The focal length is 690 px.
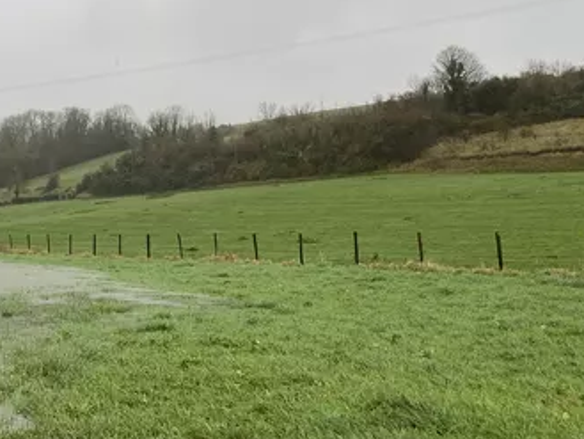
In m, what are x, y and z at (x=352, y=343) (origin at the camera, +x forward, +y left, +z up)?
(9.21, -0.72, -1.58)

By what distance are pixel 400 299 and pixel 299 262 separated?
12215 mm

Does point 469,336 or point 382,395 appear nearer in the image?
point 382,395

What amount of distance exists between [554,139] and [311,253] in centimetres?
4594

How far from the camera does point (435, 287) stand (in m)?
17.5

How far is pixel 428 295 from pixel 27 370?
10260 millimetres

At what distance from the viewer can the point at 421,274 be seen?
69.2 ft

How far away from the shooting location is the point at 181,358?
26.3 ft

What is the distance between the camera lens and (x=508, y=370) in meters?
7.83

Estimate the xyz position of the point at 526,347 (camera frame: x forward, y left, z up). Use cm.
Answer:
(927, -282, -156)

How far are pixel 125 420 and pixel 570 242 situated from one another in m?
27.9

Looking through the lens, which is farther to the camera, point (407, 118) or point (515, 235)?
point (407, 118)

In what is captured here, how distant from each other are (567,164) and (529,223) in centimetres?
2775

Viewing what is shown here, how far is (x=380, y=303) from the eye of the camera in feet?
46.8

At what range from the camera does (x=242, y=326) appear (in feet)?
35.6

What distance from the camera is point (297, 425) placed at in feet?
17.2

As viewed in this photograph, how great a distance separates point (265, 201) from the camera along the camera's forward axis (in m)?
60.4

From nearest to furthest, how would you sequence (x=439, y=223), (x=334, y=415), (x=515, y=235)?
(x=334, y=415)
(x=515, y=235)
(x=439, y=223)

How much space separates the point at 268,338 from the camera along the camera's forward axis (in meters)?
9.51

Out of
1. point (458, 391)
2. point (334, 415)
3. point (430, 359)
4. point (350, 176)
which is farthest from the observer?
point (350, 176)

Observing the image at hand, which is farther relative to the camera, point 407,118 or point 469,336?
point 407,118

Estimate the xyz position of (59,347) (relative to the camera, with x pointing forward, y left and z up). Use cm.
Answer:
(869, 304, -167)

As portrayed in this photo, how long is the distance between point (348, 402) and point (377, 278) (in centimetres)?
1391
